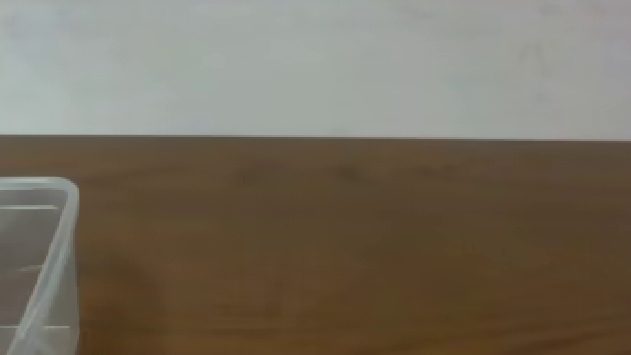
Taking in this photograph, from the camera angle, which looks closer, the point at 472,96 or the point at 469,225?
the point at 469,225

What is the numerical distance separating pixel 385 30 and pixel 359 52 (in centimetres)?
3.0

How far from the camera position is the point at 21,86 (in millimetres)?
563

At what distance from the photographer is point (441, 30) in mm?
592

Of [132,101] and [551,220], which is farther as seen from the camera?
[132,101]

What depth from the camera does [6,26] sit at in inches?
21.09

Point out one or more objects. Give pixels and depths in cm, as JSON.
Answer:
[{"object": "white wall", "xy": [359, 2], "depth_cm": 57.0}]

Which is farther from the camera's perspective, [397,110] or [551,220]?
[397,110]

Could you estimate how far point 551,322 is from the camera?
395 millimetres

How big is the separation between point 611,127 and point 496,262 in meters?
0.288

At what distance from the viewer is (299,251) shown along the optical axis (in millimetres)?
441

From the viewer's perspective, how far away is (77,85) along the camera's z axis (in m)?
0.570

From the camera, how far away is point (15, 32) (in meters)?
0.538

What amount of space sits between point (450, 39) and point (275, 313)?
34.2 cm

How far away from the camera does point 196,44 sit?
567 millimetres

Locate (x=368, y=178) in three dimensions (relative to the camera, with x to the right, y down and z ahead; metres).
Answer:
(0.046, 0.002, 0.559)

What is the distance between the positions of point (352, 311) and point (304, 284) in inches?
1.56

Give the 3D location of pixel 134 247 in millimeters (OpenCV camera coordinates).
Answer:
(-135, 52, 426)
